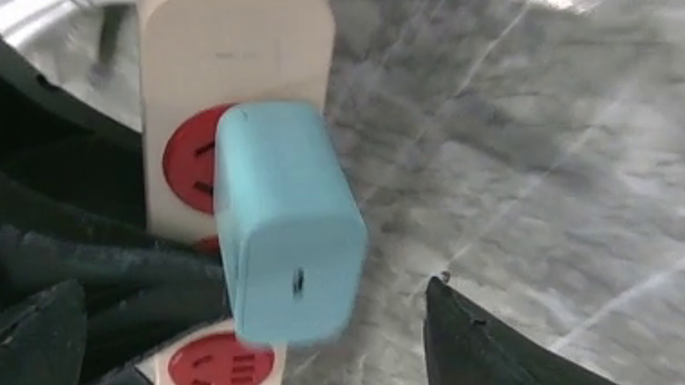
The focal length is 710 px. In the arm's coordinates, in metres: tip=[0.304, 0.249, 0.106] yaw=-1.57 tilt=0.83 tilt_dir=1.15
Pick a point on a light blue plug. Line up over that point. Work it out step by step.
Light blue plug: pixel (291, 230)
Spot straight below the gripper: (274, 281)
Gap right in the image ≈ 0.002 m
Gap up in the image ≈ 0.013 m
Image right, in the arm's axes = (cos(yaw), sin(yaw)) = (cos(-1.57), sin(-1.57)) = (0.001, -1.000)
Image up, in the arm's axes = (-sin(yaw), cos(yaw)) = (1.000, 0.001)
Move = gap right · image right + gap up · image up = 0.002 · (0.001, -1.000) + 0.013 · (1.000, 0.001) = (0.013, -0.002) m
Goal = tip + move = (0.304, 0.249) + (0.013, -0.002) = (0.317, 0.247) m
Length of the move = √(0.013² + (-0.002)²) = 0.013 m
Lined up already (within 0.02 m)? 0.013 < 0.02, so yes
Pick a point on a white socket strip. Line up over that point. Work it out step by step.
White socket strip: pixel (235, 20)
Spot straight below the gripper: (274, 281)
Gap right in the image ≈ -0.033 m
Gap up in the image ≈ 0.045 m
Image right, in the arm's axes = (cos(yaw), sin(yaw)) = (cos(-1.57), sin(-1.57)) = (0.001, -1.000)
Image up, in the arm's axes = (-sin(yaw), cos(yaw)) = (1.000, 0.001)
Move = gap right · image right + gap up · image up = -0.033 · (0.001, -1.000) + 0.045 · (1.000, 0.001) = (0.045, 0.033) m
Goal = tip + move = (0.304, 0.249) + (0.045, 0.033) = (0.349, 0.282) m
Length of the move = √(0.045² + 0.033²) = 0.056 m
Lined up already (within 0.02 m)? 0.056 ≥ 0.02, so no
